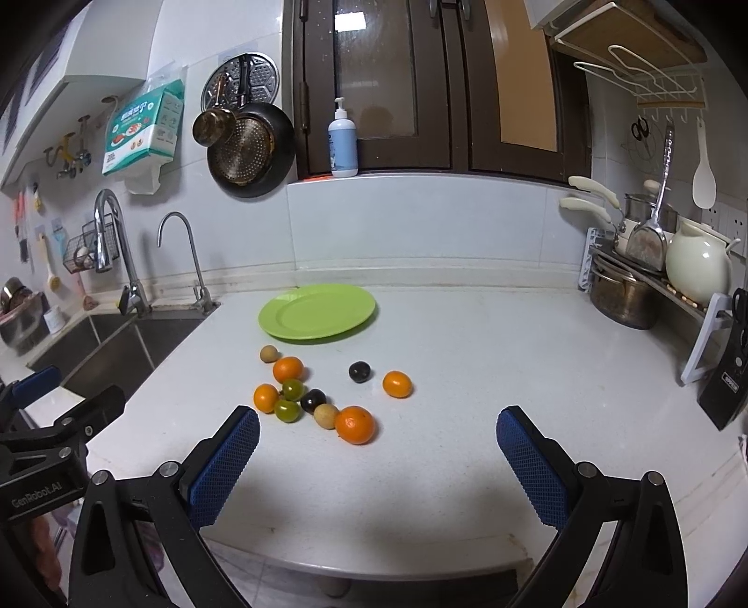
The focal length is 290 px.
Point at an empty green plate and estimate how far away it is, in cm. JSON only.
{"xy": [317, 312], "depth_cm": 53.9}
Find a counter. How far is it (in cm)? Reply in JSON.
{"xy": [468, 365], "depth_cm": 38.9}
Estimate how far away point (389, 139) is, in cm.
56.3
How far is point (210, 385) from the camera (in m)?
0.362
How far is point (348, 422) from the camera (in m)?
0.269
